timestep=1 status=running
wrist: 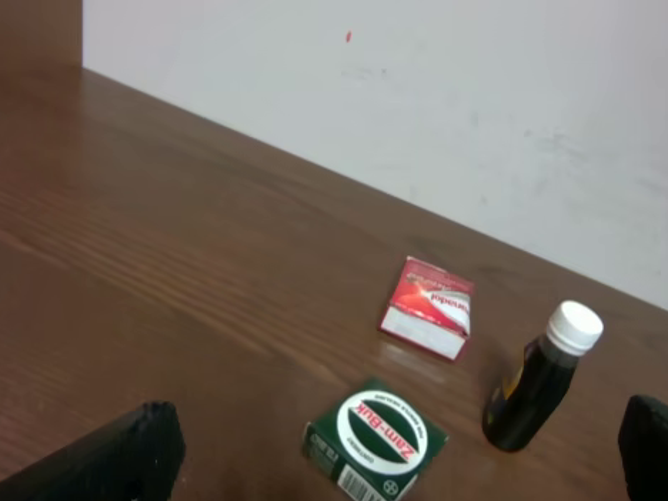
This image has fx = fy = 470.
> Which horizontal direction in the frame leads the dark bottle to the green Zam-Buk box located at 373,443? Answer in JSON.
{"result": "left"}
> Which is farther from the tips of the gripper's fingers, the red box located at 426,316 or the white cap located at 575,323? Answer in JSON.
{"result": "red box"}
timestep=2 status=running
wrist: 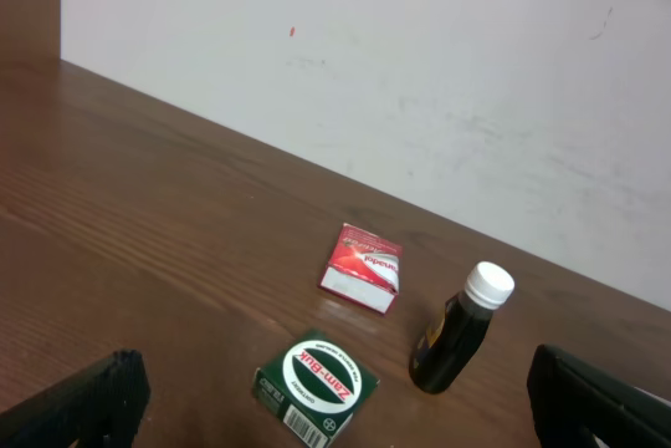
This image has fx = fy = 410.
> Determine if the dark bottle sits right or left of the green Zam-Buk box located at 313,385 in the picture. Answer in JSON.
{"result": "right"}
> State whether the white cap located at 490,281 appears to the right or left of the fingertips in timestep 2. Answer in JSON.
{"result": "right"}
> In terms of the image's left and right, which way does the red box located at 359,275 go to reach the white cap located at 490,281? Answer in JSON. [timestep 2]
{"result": "right"}
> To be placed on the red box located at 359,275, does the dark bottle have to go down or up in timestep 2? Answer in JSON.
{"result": "up"}
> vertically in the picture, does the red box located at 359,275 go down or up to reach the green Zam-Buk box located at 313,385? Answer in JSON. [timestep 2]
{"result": "down"}
